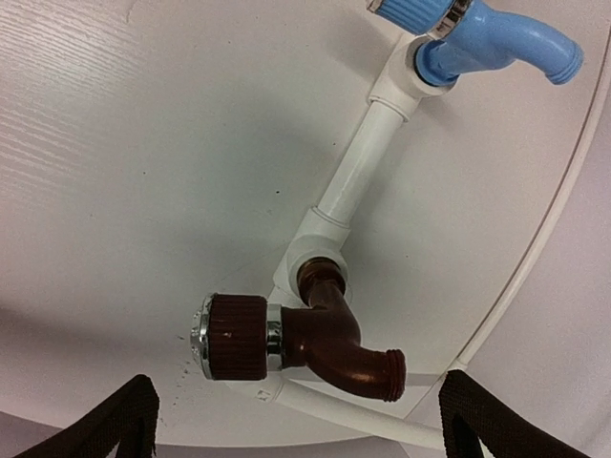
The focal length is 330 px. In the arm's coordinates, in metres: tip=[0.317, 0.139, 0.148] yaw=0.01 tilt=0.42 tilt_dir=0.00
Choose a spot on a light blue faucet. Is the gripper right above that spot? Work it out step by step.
Light blue faucet: at (478, 37)
Spot straight below the gripper: (264, 320)
Offset right in the image ≈ 0.088 m
Offset up in the image ≈ 0.110 m
Image right, in the arm's axes = (cos(yaw), sin(yaw)) = (cos(0.01), sin(0.01)) = (1.000, 0.010)
Image up, in the arm's axes = (-sin(yaw), cos(yaw)) = (-0.010, 1.000)
Move = offset right × image right + offset up × image up = 0.088 × (1.000, 0.010) + 0.110 × (-0.010, 1.000) = (0.087, 0.111) m
Goal = tip + move = (0.317, 0.139) + (0.087, 0.111) = (0.404, 0.250) m
Distance to move = √(0.087² + 0.111²) = 0.141 m
Lined up (within 0.02 m)? 0.141 ≥ 0.02, so no
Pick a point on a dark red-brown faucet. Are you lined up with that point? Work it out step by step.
Dark red-brown faucet: at (242, 336)
Spot straight below the gripper: (264, 320)
Offset right in the image ≈ -0.010 m
Offset up in the image ≈ -0.003 m
Image right, in the arm's axes = (cos(yaw), sin(yaw)) = (cos(0.01), sin(0.01)) = (1.000, 0.010)
Image up, in the arm's axes = (-sin(yaw), cos(yaw)) = (-0.010, 1.000)
Move = offset right × image right + offset up × image up = -0.010 × (1.000, 0.010) + (-0.003) × (-0.010, 1.000) = (-0.010, -0.003) m
Goal = tip + move = (0.317, 0.139) + (-0.010, -0.003) = (0.307, 0.136) m
Distance to move = √((-0.010)² + (-0.003)²) = 0.010 m
Lined up (within 0.02 m)? 0.010 < 0.02, so yes
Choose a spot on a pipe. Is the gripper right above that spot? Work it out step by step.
Pipe: at (350, 181)
Spot straight below the gripper: (264, 320)
Offset right in the image ≈ 0.091 m
Offset up in the image ≈ 0.018 m
Image right, in the arm's axes = (cos(yaw), sin(yaw)) = (cos(0.01), sin(0.01)) = (1.000, 0.010)
Image up, in the arm's axes = (-sin(yaw), cos(yaw)) = (-0.010, 1.000)
Move = offset right × image right + offset up × image up = 0.091 × (1.000, 0.010) + 0.018 × (-0.010, 1.000) = (0.091, 0.019) m
Goal = tip + move = (0.317, 0.139) + (0.091, 0.019) = (0.408, 0.158) m
Distance to move = √(0.091² + 0.019²) = 0.093 m
Lined up (within 0.02 m)? 0.093 ≥ 0.02, so no
